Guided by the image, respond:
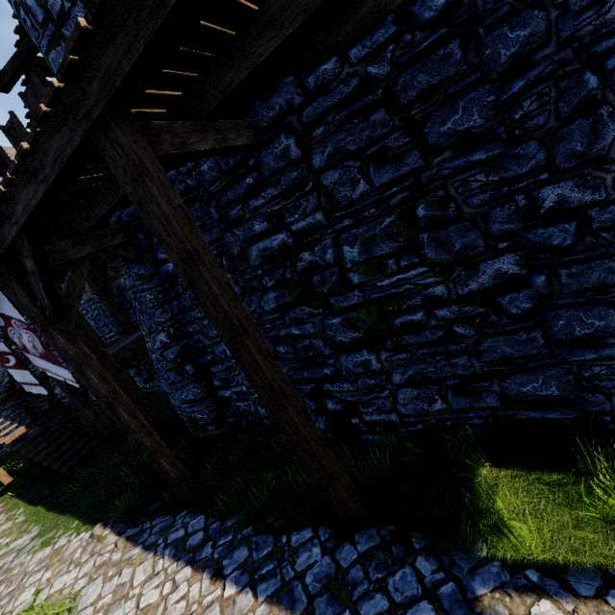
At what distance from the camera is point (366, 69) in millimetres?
3705

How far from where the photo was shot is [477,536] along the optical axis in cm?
349

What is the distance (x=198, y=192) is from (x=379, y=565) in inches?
247

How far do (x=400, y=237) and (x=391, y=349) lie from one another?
1.67 meters

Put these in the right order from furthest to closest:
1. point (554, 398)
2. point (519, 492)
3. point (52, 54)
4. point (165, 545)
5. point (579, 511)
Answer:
point (52, 54), point (165, 545), point (554, 398), point (519, 492), point (579, 511)

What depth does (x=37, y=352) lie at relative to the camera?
6.75 m

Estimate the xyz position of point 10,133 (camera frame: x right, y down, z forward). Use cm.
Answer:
(-1111, -651, 1148)

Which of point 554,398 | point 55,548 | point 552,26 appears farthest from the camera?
point 55,548

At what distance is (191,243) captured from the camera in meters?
2.96

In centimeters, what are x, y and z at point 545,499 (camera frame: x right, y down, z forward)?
(272, 219, 352)

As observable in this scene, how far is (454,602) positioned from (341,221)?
4576 millimetres

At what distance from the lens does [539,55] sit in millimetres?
2996

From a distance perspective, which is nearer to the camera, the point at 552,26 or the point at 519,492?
the point at 552,26

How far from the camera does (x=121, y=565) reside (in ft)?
18.1

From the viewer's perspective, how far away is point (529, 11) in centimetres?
293

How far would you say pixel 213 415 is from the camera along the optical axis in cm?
741

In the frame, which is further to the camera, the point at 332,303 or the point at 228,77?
the point at 332,303

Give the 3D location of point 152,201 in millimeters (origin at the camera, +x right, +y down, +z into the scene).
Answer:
(-1427, -977, 2828)

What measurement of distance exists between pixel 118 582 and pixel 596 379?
780cm

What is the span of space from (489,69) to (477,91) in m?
0.21

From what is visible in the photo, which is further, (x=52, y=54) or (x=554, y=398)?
(x=52, y=54)

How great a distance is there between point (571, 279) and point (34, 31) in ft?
32.2

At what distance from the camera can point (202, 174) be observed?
17.8 feet
